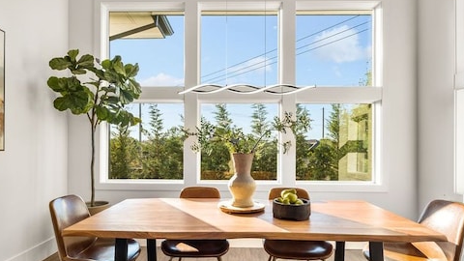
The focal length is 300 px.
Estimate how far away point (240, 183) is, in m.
2.11
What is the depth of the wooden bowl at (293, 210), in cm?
185.4
